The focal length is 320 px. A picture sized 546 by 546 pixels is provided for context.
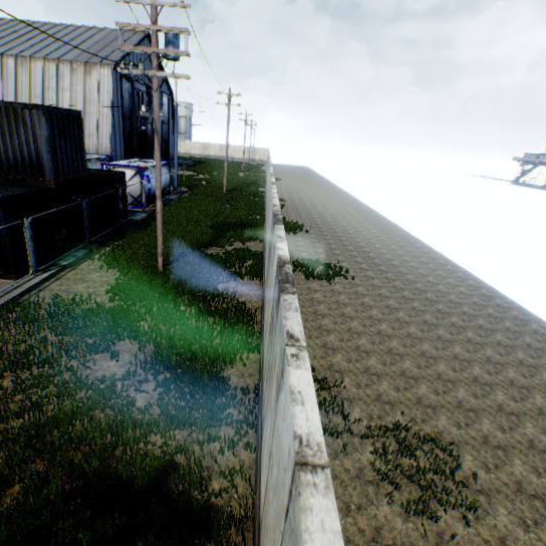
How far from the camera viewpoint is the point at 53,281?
38.6 feet

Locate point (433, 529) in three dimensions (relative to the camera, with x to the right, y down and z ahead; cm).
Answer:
(259, 415, 554)

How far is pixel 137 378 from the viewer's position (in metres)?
7.77

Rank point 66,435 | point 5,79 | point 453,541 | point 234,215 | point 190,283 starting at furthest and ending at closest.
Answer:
point 5,79 > point 234,215 > point 190,283 > point 66,435 > point 453,541

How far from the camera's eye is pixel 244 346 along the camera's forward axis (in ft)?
29.8

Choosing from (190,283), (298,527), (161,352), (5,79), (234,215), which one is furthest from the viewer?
(5,79)

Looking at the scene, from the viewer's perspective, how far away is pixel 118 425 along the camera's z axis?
6.21 m

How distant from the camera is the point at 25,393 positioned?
694 centimetres

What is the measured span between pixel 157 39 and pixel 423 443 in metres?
13.4

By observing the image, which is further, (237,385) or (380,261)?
(380,261)

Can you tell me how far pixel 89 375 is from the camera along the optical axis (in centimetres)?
767

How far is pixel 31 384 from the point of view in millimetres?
6948

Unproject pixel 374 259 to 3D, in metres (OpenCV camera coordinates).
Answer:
(5.64, -0.79, 18.11)

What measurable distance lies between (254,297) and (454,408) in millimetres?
7011

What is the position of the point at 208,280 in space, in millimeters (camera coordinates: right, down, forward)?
(-2531, 271, 12441)

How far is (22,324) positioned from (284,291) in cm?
841

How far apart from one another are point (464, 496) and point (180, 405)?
18.5 feet

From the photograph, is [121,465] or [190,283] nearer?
[121,465]

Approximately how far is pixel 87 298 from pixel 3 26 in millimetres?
49447

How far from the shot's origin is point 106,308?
10.5 metres

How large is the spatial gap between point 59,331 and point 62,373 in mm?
1626

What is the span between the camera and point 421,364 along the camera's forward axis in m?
9.61

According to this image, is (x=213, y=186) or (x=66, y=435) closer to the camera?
(x=66, y=435)
